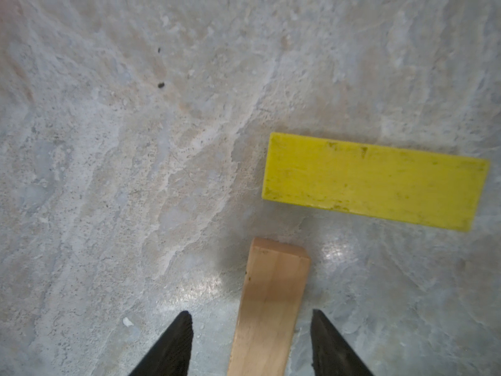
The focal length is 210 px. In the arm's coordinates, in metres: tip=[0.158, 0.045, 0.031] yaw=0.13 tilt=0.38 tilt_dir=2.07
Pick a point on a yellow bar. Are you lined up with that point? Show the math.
Yellow bar: at (417, 187)
Going straight down, the gripper lands at: (253, 302)
Error right in the image ~ 0.072 m
Error up in the image ~ 0.056 m
Image right, in the arm's axes = (cos(yaw), sin(yaw)) = (cos(0.13), sin(0.13)) = (0.992, 0.130)
Image up, in the arm's axes = (-sin(yaw), cos(yaw)) = (-0.130, 0.992)
Move = error right * image right + error up * image up = 0.072 * (0.992, 0.130) + 0.056 * (-0.130, 0.992) = (0.064, 0.065) m
Target = tip + move = (0.158, 0.045) + (0.064, 0.065) = (0.222, 0.110) m
Length of the move = sqrt(0.064**2 + 0.065**2) = 0.091 m
Lined up (within 0.02 m)? 0.091 >= 0.02, so no
